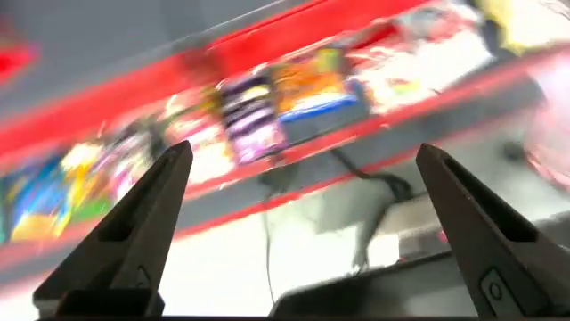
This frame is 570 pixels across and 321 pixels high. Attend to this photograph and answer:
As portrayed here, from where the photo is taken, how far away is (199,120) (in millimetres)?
644

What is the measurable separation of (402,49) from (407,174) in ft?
1.690

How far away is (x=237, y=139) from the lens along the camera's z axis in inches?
25.02

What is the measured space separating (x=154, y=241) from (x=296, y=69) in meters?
0.609

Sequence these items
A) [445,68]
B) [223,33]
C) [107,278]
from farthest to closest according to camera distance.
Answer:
[445,68], [223,33], [107,278]

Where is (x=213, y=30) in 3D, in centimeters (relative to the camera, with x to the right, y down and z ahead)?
(-5.9, -11.2, 24.0)

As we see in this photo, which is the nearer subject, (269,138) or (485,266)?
(485,266)

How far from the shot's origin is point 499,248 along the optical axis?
78 mm

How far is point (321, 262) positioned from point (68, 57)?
3.011ft

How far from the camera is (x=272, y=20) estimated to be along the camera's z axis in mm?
238

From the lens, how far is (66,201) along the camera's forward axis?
26.72 inches

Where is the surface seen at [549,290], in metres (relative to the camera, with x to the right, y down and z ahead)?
(0.059, 0.028, 0.065)

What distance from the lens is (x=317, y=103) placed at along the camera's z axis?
62.4 cm

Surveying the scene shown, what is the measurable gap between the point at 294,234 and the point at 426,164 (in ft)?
3.138

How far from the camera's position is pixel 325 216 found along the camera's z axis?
1.050 meters

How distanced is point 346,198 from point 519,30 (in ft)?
2.163

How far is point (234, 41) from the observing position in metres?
0.246

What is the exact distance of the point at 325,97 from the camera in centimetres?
62.3

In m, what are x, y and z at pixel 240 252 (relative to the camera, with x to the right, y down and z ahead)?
(-0.160, 0.316, 1.049)

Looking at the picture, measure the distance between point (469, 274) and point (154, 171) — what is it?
110mm

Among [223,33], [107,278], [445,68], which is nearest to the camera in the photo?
[107,278]

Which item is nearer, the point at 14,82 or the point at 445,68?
the point at 14,82
